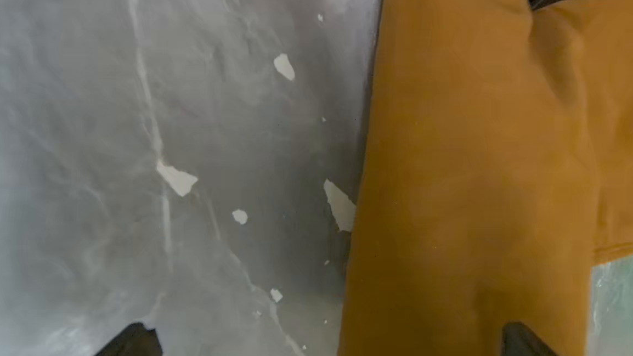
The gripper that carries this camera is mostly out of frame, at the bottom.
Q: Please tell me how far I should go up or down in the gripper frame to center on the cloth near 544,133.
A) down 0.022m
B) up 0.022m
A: B) up 0.022m
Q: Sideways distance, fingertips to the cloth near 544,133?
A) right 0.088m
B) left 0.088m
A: A) right 0.088m
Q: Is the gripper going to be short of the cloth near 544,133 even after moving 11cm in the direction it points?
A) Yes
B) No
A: B) No
